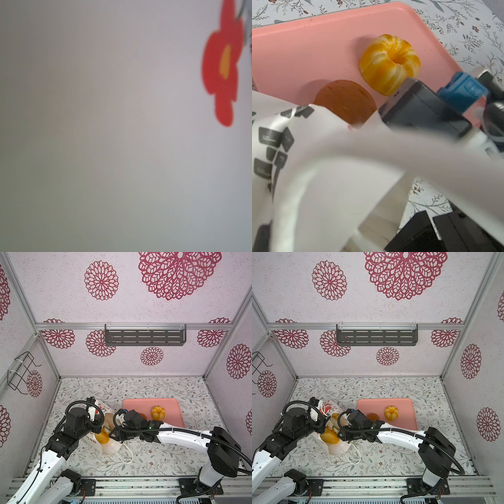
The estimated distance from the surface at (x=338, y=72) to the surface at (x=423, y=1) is 31.9 centimetres.
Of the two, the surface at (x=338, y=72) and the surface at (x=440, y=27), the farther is the surface at (x=440, y=27).
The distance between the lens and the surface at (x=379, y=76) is 44.5 centimetres.
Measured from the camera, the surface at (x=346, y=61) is 45.8 centimetres away.
